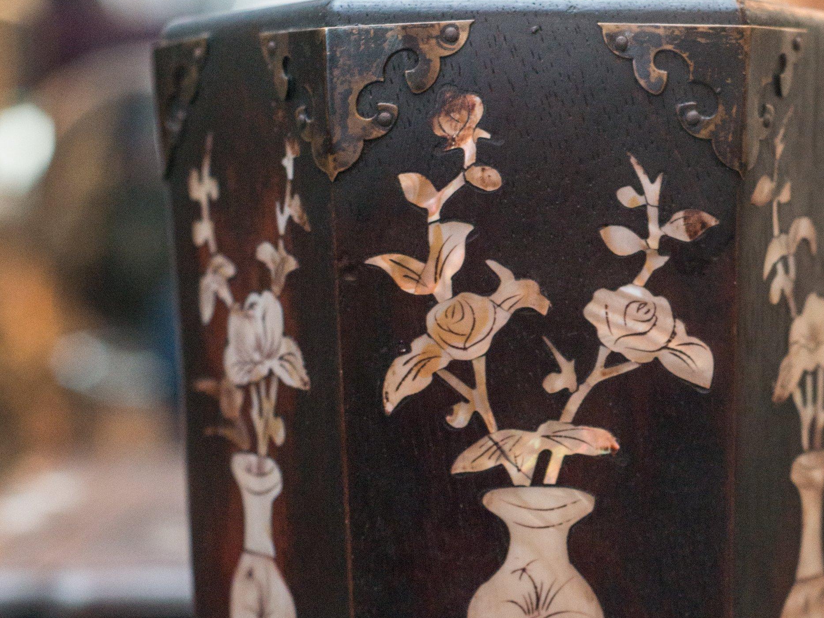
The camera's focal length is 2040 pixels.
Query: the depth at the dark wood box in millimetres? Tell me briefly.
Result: Estimated at 384 mm.
